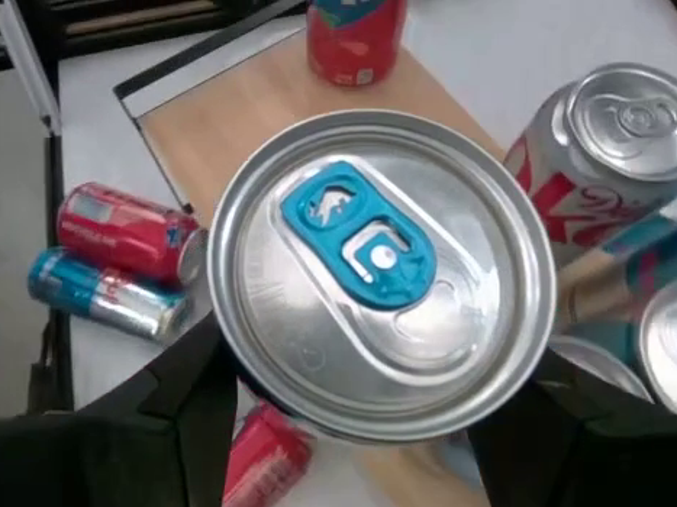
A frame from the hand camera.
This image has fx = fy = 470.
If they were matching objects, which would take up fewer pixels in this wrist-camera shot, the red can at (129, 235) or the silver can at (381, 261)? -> the red can
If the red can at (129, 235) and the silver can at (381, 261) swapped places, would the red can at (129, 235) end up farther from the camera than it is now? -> no
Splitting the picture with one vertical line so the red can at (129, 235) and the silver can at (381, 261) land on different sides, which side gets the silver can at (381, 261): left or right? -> right
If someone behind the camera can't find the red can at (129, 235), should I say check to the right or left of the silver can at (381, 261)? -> left
